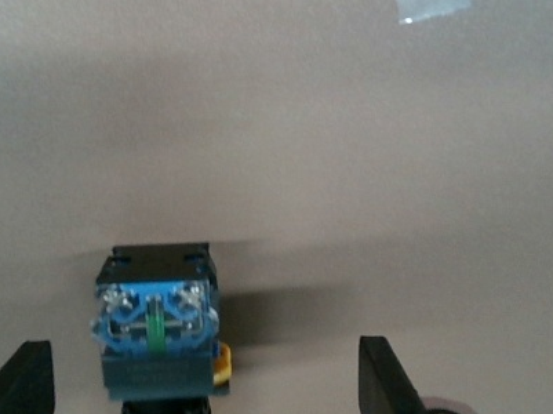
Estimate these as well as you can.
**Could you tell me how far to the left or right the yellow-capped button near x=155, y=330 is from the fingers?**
Left: 15 mm.

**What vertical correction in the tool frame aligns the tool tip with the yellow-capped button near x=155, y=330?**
Up: 10 mm.

